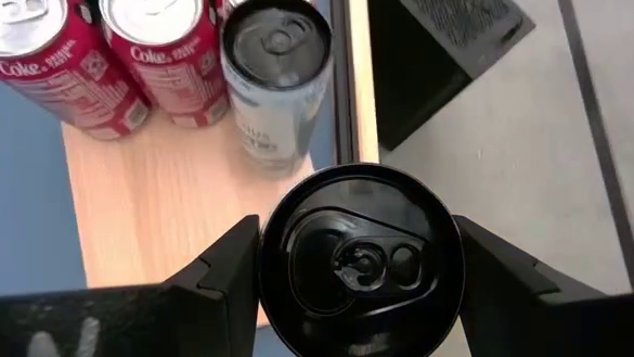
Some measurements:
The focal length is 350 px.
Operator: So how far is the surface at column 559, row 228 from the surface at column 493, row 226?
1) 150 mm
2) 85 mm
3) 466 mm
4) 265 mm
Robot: 4
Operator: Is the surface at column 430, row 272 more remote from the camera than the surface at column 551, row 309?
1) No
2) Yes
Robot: 2
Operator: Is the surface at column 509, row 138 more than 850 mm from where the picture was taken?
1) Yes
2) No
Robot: 1
